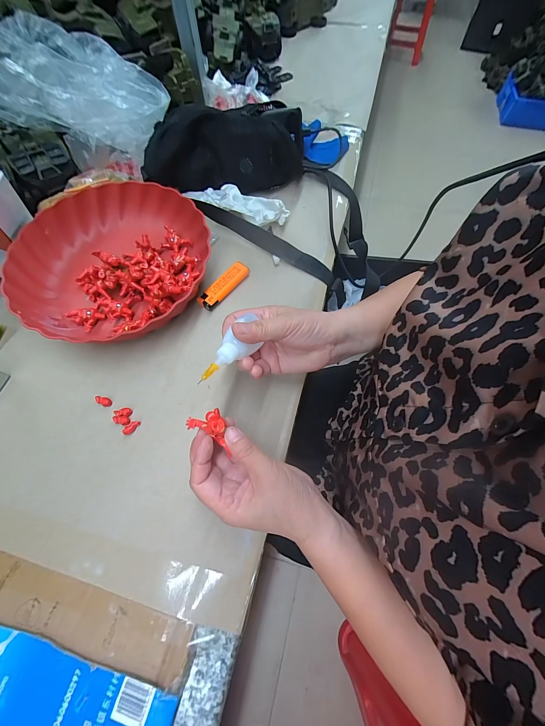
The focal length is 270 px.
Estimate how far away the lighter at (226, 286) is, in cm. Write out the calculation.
Endpoints: (202, 306), (244, 265)
Real size ≈ 7.9 cm
Size in pixels = √((244 - 202)² + (306 - 265)²) = 59 px
Depth = focal length × real size / size in pixels = 270 × 7.9 / 59 = 36.2 cm
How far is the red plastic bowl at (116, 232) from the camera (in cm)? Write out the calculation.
Endpoints: (5, 260), (208, 258)
Real size ≈ 27.2 cm
Size in pixels = √((208 - 5)² + (260 - 258)²) = 203 px
Depth = focal length × real size / size in pixels = 270 × 27.2 / 203 = 36.2 cm
